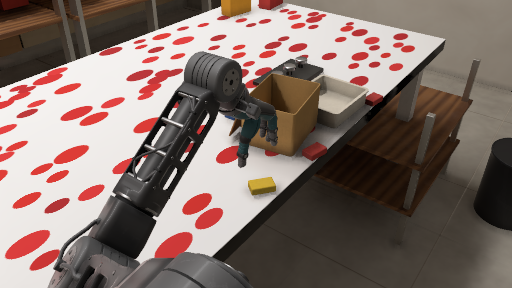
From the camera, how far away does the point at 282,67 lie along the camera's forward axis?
58.46 inches

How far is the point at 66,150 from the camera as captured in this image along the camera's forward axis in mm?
1101

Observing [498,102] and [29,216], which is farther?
[498,102]

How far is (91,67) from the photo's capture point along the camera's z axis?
4.919 feet

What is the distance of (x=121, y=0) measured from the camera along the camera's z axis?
8.955 feet

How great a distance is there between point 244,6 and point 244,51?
0.43 meters

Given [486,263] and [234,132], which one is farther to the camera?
[486,263]

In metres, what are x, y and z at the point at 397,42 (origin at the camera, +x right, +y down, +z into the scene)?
(0.540, -0.387, 1.721)

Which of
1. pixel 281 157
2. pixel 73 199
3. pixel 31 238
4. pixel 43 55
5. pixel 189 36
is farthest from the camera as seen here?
pixel 43 55

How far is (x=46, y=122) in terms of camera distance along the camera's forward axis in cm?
120.7

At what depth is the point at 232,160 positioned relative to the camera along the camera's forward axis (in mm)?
1075

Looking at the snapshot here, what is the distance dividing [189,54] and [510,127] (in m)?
2.06

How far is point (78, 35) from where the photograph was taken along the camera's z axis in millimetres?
2560

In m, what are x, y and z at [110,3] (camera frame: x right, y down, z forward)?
(-0.863, -0.833, 2.677)

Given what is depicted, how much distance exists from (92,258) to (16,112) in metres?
0.88

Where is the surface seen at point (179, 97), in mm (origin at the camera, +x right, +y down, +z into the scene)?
(-121, -74, 716)

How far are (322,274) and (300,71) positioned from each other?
31.62 inches

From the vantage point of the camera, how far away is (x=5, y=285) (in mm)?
768

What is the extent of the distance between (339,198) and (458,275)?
59.7cm

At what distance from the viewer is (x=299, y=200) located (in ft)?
6.92

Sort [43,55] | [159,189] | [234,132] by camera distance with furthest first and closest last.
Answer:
[43,55] → [234,132] → [159,189]

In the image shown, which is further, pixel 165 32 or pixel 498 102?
pixel 498 102

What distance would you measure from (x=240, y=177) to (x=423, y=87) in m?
1.46
